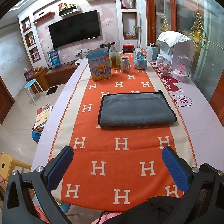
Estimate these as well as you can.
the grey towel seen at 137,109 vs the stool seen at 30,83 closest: the grey towel
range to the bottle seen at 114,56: 0.66 m
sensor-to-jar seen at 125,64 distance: 0.62 m
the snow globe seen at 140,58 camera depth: 0.66 m
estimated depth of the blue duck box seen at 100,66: 0.58 m
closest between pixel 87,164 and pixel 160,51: pixel 87,164
